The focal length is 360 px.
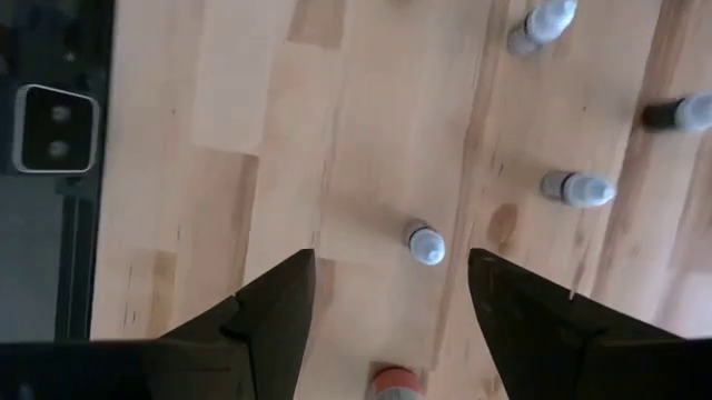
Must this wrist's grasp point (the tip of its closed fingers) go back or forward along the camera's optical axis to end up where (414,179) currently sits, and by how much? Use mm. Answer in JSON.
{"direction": "forward", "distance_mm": 113}

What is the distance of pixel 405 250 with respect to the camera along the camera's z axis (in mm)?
226

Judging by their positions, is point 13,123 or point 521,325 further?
point 13,123

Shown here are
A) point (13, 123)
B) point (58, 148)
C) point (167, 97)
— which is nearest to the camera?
point (13, 123)

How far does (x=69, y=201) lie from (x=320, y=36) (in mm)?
184

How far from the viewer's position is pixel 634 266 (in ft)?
0.745

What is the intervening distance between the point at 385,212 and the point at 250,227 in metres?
0.084

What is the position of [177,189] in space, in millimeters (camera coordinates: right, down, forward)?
(-115, -7, 222)

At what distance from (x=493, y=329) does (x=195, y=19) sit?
22.7 cm

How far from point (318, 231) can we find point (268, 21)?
0.129 m

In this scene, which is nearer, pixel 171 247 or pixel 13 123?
pixel 13 123

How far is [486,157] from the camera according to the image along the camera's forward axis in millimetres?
220

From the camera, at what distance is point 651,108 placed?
0.216 meters

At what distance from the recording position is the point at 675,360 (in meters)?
0.044

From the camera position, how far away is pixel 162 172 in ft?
0.726

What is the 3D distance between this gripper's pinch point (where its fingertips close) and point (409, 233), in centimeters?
11.7

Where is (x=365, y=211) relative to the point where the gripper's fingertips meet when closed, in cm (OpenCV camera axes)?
(-0.8, -1.2, 11.5)

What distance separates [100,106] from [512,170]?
250 millimetres

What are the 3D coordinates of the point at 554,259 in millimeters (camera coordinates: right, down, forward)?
(122, 37, 227)

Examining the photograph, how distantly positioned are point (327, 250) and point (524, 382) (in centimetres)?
16.0

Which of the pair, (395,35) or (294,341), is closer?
(294,341)

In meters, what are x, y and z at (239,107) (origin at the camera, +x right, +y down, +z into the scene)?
(-0.074, -0.057, 0.217)

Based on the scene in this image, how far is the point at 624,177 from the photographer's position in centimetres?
22.1

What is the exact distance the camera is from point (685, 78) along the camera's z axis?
0.214m

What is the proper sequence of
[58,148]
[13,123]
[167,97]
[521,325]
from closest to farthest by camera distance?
[521,325], [13,123], [58,148], [167,97]

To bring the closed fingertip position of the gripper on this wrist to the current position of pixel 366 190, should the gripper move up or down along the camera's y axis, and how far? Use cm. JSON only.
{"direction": "up", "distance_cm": 2.5}

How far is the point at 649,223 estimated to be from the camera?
22.4cm
